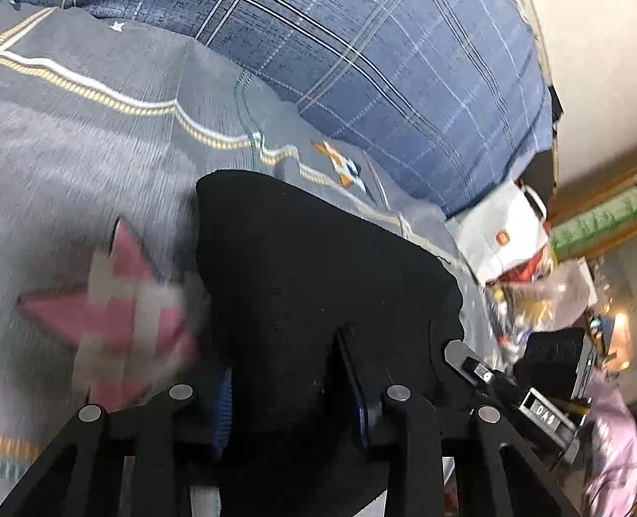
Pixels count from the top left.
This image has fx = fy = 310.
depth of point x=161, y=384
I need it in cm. about 11.0 cm
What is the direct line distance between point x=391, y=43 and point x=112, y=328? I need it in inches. about 15.6 in
